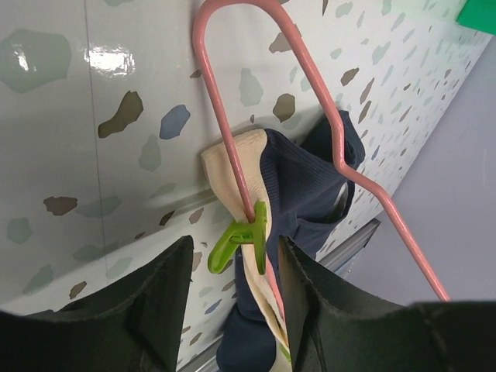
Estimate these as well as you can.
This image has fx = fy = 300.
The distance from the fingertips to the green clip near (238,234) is 3 mm.
